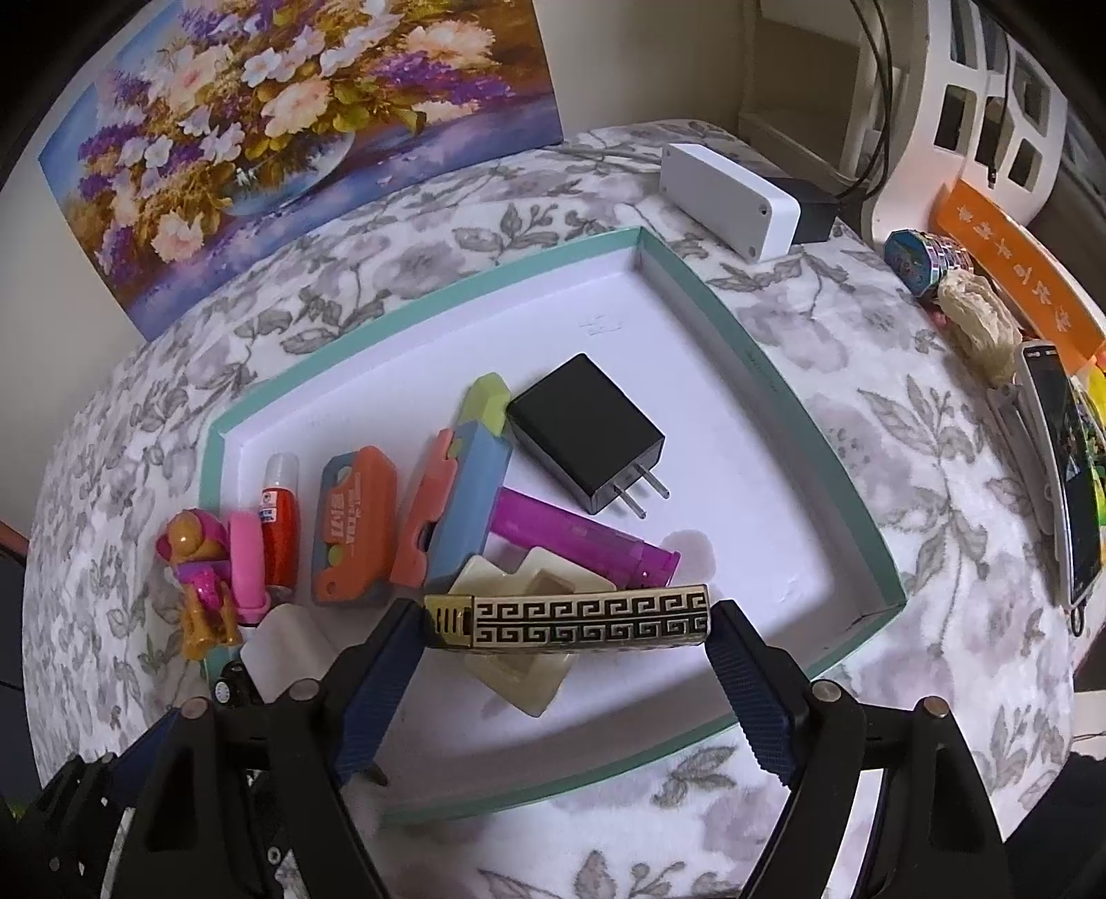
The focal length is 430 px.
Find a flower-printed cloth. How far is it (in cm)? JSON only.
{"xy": [898, 484], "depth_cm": 16.1}
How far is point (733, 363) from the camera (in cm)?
18.5
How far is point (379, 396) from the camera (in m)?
0.22
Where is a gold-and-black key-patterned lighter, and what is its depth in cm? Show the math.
Position in the image: (574, 619)
Edges: (566, 594), (568, 654)
Span in pixels = sqrt((568 - 566)^2 + (654 - 594)^2) = 60 px
Physical span ≈ 1.6 cm
Depth = focal length * physical span / span in pixels = 430 * 1.6 / 60 = 11.5 cm
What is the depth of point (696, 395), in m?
0.19
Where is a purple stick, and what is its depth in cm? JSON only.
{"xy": [587, 539], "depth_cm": 15.8}
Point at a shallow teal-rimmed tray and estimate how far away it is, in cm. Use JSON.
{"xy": [724, 421], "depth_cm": 18.3}
